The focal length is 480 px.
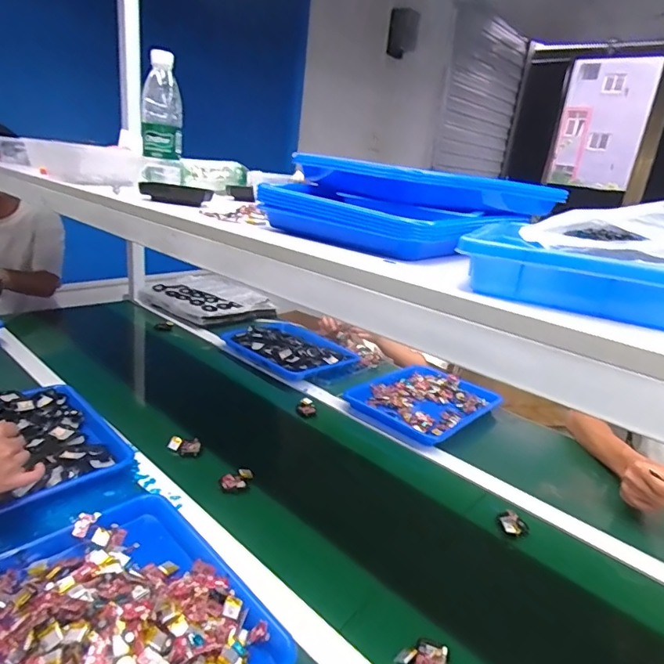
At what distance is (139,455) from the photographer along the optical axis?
77.7 centimetres

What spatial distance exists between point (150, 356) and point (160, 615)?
40.83 inches

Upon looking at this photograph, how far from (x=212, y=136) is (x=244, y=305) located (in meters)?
0.622

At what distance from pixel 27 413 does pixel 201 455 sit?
301 mm

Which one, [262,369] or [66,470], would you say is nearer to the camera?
[66,470]

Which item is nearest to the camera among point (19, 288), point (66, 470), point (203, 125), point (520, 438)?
point (66, 470)

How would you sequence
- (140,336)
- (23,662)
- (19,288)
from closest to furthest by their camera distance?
(23,662)
(19,288)
(140,336)

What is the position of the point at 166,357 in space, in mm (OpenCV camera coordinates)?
(-491, 76, 1422)

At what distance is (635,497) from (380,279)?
2.074 feet

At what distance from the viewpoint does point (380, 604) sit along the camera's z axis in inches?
22.11

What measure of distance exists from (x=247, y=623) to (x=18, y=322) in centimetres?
120.4

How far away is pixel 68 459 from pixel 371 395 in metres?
0.585

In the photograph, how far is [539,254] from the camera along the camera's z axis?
343 millimetres

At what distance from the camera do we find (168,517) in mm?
669

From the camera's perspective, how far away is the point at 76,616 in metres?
0.487

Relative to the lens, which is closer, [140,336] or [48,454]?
[48,454]

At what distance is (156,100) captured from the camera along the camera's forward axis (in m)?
0.734

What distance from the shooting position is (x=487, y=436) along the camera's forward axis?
3.306ft

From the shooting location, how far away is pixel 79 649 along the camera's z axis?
45.6 cm

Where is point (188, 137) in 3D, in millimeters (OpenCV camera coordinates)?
(-241, -326, 804)

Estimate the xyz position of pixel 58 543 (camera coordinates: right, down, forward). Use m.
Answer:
(-0.339, 0.262, 0.594)

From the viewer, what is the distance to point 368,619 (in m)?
0.553
